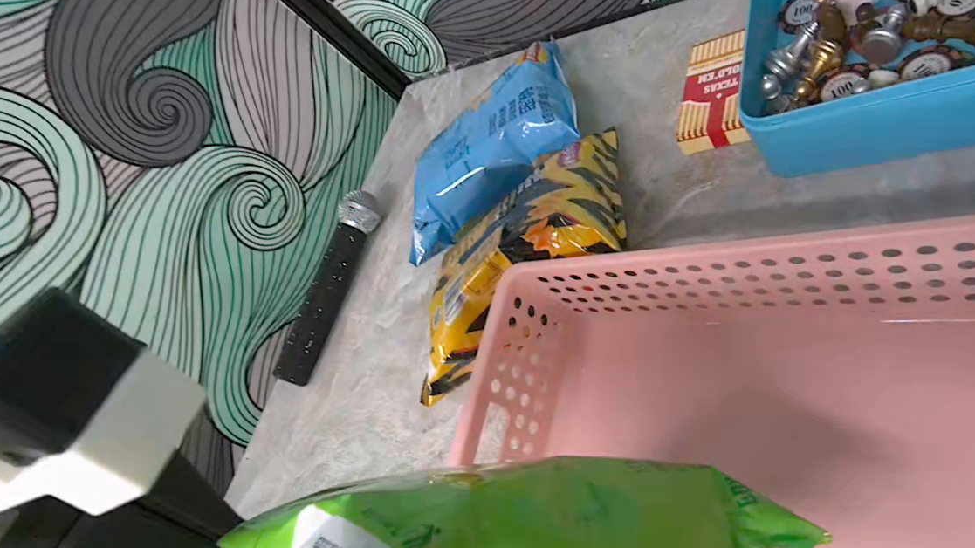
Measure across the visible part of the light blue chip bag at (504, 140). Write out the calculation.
Real span ≈ 19.2 cm
Edges: (414, 228), (565, 82)
Span in pixels = √((565 - 414)² + (228 - 82)²) = 210 px
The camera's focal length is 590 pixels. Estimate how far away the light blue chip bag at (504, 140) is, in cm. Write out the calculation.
Depth = focal length · real span / span in pixels = 590 · 19.2 / 210 = 53.9 cm
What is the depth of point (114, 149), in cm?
66.1
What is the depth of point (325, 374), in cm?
67.8
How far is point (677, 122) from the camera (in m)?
0.499
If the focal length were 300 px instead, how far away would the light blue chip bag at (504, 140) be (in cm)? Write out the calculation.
Depth = focal length · real span / span in pixels = 300 · 19.2 / 210 = 27.4 cm
